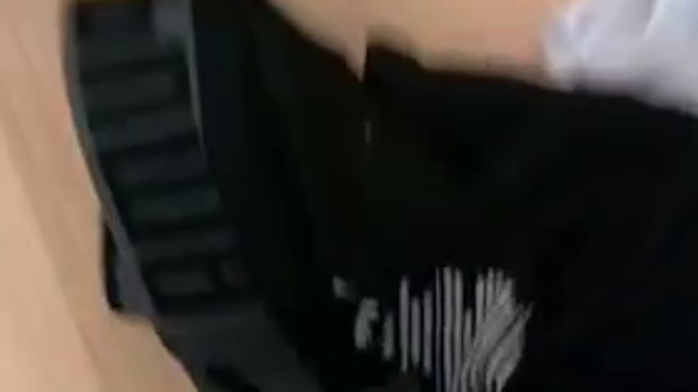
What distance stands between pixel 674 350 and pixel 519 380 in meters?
0.035

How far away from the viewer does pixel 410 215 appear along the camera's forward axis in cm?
17.4

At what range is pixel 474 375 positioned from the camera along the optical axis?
170mm

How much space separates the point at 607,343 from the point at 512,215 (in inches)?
1.38

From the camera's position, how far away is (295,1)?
0.732 ft

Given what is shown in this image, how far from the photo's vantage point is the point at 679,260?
169 mm

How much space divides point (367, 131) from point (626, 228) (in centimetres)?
6.1

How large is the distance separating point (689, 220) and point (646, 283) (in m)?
0.017

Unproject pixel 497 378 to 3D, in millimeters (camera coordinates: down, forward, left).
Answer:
(39, 170, -32)

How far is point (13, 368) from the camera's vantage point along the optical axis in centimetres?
25.0

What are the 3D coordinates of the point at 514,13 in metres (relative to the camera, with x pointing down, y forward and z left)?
(-0.047, 0.209, -0.043)

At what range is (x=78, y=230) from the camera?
0.798 ft

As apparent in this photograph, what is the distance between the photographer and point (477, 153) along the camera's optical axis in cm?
18.2

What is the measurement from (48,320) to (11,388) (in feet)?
0.077

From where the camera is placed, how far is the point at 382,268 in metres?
0.171

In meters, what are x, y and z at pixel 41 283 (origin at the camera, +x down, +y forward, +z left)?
(0.025, 0.247, 0.083)

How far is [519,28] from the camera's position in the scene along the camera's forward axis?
20.9 cm

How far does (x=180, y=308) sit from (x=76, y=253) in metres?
0.106
